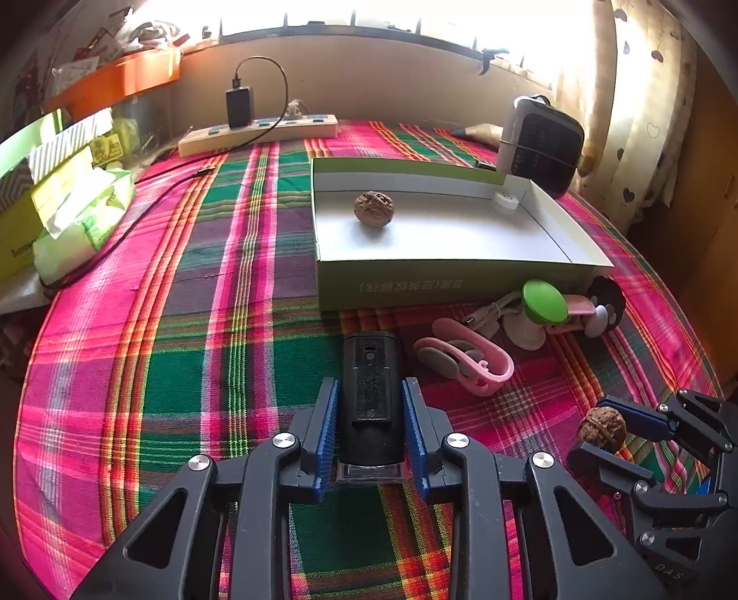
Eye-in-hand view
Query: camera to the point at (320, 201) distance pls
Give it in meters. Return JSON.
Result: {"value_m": 0.231}
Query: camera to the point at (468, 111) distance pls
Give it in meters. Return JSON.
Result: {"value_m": 0.520}
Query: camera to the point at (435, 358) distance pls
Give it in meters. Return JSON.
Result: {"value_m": 0.133}
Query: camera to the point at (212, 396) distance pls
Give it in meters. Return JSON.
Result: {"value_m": 0.119}
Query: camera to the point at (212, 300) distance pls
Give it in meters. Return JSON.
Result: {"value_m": 0.155}
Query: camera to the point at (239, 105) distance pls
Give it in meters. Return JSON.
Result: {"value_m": 0.311}
